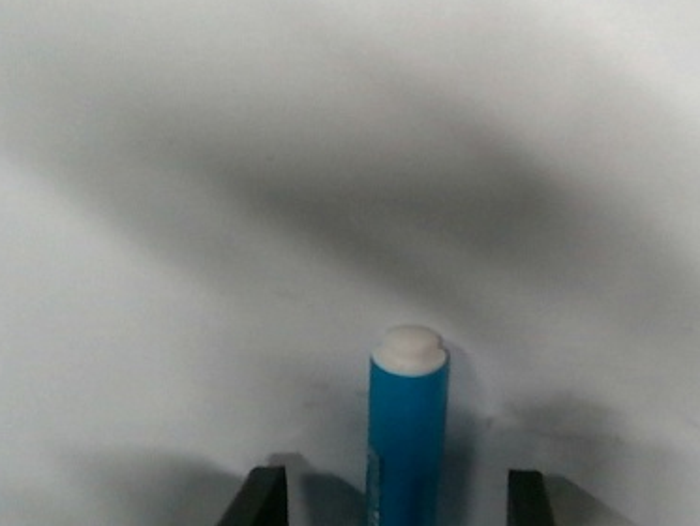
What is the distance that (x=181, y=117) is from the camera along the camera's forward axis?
152 millimetres

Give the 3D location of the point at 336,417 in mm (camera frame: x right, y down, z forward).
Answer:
(-3, 35, 165)

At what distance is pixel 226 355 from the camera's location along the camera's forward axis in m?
0.165

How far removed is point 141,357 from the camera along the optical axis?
0.549 ft

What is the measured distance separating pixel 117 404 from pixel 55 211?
0.045 metres

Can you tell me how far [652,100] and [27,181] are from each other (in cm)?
13.0

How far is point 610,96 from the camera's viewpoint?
13.9cm

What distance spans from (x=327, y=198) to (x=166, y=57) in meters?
0.042

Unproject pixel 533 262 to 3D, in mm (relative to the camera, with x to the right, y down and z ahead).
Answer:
(39, 0, 149)

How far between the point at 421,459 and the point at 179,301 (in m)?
0.062

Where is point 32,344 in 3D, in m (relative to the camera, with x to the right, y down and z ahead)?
(-0.069, 0.018, 0.170)

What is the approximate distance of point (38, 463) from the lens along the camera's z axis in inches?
7.01

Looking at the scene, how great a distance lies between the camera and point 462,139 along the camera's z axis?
5.71 inches

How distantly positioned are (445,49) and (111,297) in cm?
8.9

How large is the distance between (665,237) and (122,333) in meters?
0.118

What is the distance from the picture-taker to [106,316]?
166mm

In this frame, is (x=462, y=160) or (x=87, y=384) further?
(x=87, y=384)

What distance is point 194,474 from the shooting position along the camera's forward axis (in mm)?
173

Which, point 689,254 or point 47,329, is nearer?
point 689,254

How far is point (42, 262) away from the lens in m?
0.165
